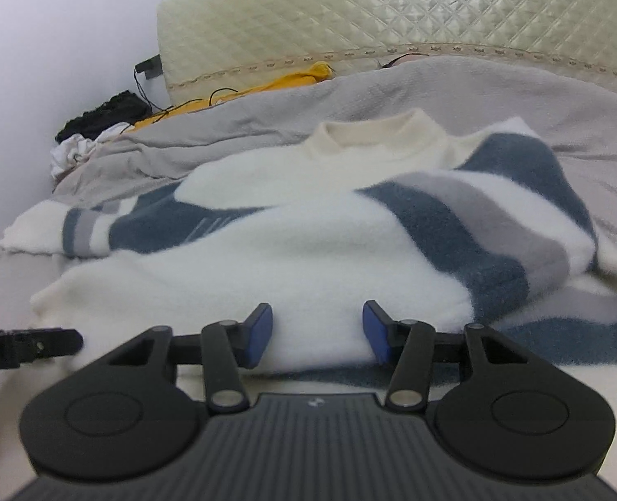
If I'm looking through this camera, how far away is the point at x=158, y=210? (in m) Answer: 0.301 m
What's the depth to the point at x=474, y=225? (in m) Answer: 0.171 m
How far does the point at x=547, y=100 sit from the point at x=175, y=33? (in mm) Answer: 1027 mm
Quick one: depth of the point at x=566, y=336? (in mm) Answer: 102 mm
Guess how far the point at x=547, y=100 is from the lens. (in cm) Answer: 28.8 cm
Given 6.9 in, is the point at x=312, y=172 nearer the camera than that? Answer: no
